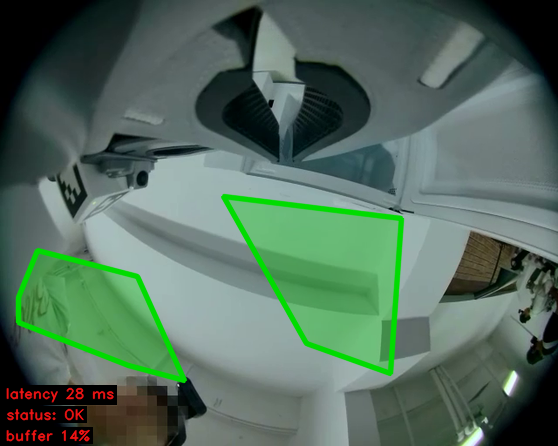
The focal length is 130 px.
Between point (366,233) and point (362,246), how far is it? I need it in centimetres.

7.0 cm

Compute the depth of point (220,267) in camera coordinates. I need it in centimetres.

67.8 cm

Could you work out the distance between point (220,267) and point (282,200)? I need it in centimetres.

50.0 cm

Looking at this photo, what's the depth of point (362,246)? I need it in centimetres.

60.8 cm

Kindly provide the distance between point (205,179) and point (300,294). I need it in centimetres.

79.3 cm

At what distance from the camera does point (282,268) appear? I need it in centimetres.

68.8 cm

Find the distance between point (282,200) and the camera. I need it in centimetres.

61.8 cm

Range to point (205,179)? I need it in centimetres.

65.1 cm

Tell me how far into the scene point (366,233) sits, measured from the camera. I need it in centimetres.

59.3 cm

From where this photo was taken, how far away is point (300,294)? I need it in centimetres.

61.5 cm

